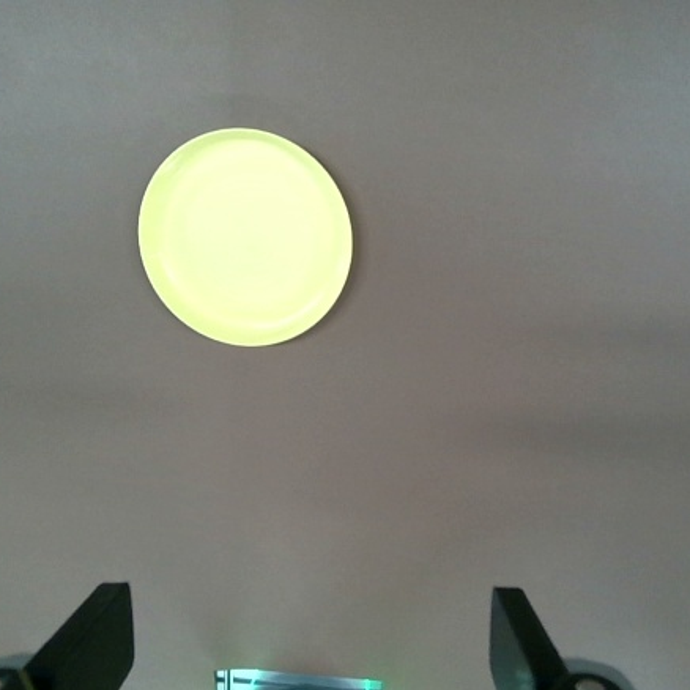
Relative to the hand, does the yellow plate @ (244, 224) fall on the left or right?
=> left
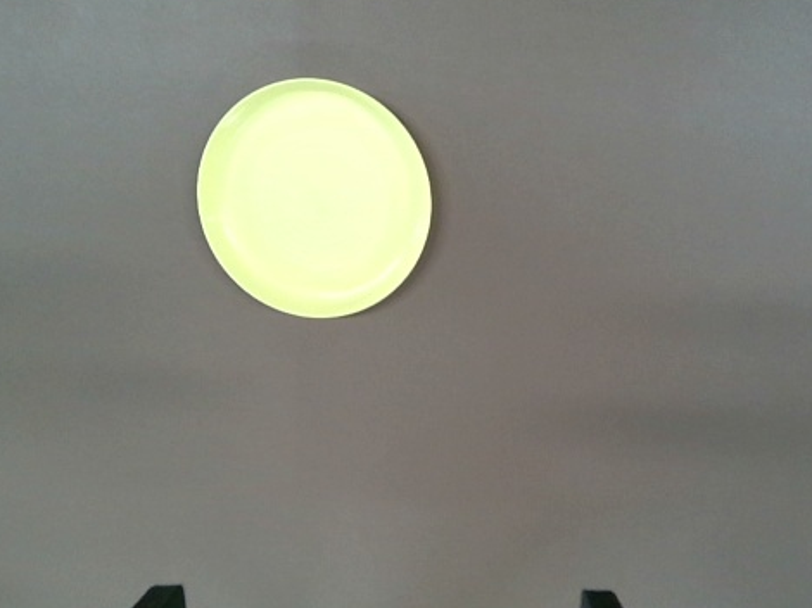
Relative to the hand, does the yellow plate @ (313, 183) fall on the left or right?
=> left
